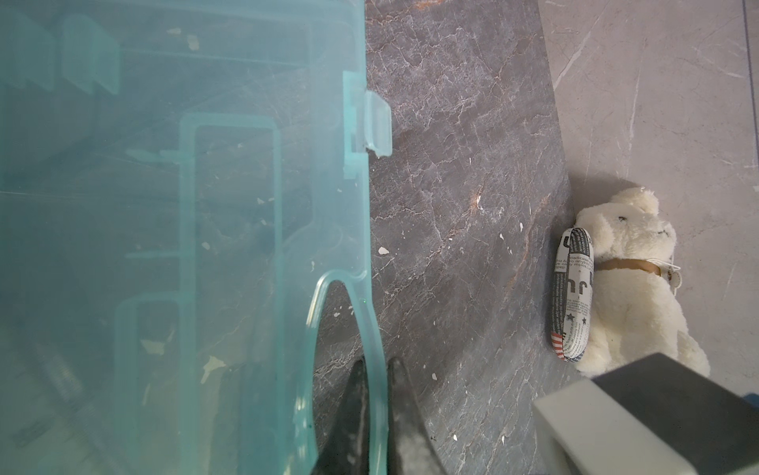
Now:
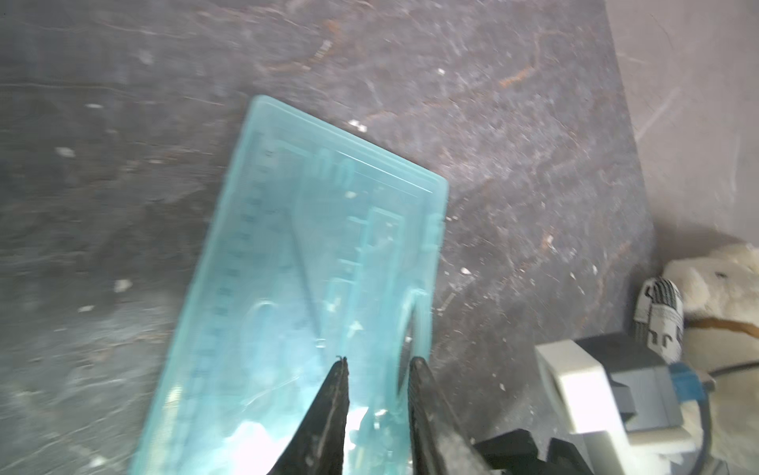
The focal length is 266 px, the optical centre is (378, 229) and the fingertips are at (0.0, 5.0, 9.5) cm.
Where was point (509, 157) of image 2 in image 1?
[430, 103]
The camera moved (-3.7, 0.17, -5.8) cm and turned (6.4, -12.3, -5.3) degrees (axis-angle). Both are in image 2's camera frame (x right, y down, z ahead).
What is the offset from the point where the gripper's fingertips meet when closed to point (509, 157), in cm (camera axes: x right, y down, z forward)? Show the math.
In image 1: (430, 103)
Lens distortion: small, but non-square pixels can throw off triangulation
Estimated depth ≈ 27.8 cm
Right of the camera ≈ 13.7 cm
Down from the camera ≈ -7.0 cm
From the fingertips = (right, down, depth) - fingertips = (13.7, -7.0, 27.8) - (0.0, 5.0, 9.5) = (13.7, -12.0, 18.3) cm
Would the fingertips close on that exact spot? no
